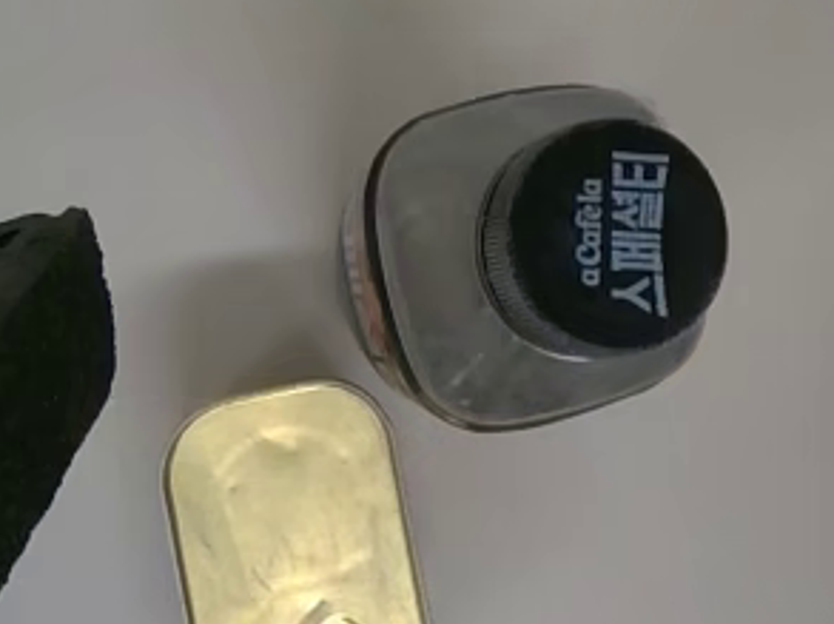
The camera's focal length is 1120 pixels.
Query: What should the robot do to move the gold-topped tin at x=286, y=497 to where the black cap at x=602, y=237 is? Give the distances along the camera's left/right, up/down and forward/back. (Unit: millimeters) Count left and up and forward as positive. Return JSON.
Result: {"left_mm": -73, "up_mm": 68, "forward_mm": -90}
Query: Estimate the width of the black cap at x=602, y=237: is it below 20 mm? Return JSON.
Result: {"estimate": false}
